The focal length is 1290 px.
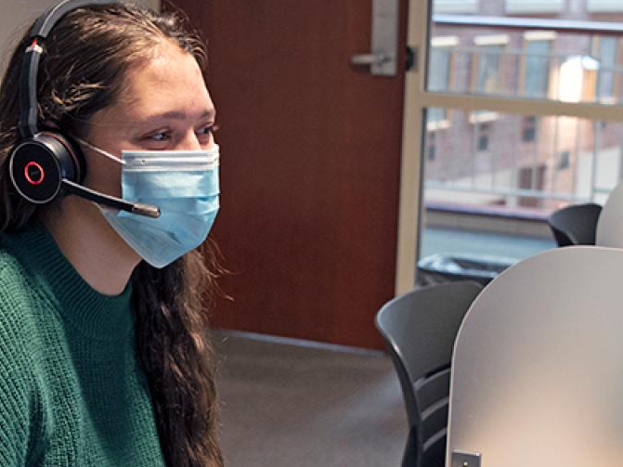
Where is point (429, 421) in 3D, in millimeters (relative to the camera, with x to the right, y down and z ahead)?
(204, 324, 2228)

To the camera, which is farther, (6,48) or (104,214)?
(6,48)

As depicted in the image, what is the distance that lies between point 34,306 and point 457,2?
3118mm

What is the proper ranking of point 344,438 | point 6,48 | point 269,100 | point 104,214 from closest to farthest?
point 104,214 < point 6,48 < point 344,438 < point 269,100

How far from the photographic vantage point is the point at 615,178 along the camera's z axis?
13.8 ft

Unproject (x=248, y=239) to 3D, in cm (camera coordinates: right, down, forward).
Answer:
(-23, 2, 465)

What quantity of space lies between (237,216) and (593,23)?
142 cm

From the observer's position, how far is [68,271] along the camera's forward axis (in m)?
1.40

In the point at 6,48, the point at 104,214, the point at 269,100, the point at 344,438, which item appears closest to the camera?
the point at 104,214

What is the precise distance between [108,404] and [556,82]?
2998 mm

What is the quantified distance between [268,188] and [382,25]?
2.32ft

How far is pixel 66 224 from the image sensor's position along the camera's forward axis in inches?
57.0

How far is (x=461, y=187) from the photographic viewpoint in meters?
4.54

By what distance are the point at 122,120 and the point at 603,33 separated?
9.59 ft

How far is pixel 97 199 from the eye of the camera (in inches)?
56.2

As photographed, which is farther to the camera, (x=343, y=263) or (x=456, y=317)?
(x=343, y=263)

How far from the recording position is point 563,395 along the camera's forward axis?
1.68 m

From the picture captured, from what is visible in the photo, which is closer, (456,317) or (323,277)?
(456,317)

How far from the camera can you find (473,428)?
170 centimetres

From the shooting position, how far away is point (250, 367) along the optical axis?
4369 mm

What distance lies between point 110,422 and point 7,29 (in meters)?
2.87

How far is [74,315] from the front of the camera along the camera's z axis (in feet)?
4.57

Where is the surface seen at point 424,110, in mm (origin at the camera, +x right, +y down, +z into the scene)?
(378, -412, 4322)
